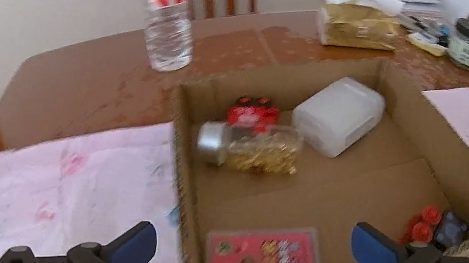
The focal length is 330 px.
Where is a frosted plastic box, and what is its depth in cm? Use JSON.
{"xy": [341, 113], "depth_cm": 31.0}
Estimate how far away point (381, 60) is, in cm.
35.5
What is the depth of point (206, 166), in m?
0.312
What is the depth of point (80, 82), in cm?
44.7
